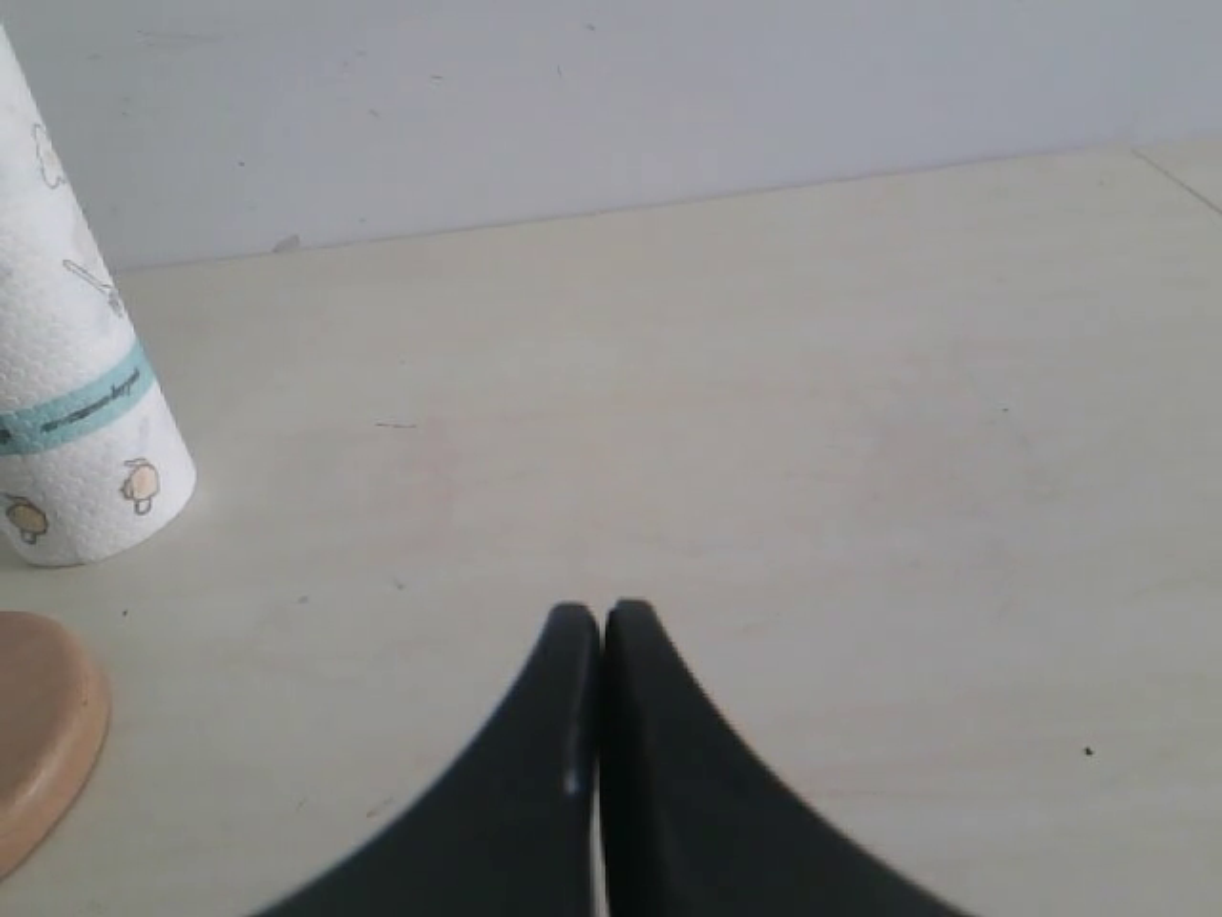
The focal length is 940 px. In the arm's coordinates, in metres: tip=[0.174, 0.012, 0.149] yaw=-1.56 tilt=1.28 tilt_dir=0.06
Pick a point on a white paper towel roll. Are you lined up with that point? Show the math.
White paper towel roll: pixel (67, 440)
Going straight down, the gripper lands: below the image
Offset right in the image ≈ -0.237 m
Offset up in the image ≈ 0.231 m
Image right, in the arm's axes = (cos(yaw), sin(yaw)) = (cos(-1.56), sin(-1.56)) = (0.011, -1.000)
Image up, in the arm's axes = (-sin(yaw), cos(yaw)) = (1.000, 0.011)
Move = offset right × image right + offset up × image up = -0.237 × (0.011, -1.000) + 0.231 × (1.000, 0.011) = (0.228, 0.240) m
New position = tip + move = (0.174, 0.012) + (0.228, 0.240) = (0.402, 0.252) m
Distance to move = √(0.228² + 0.240²) = 0.331 m
Lined up (within 0.02 m)? 0.331 ≥ 0.02, so no
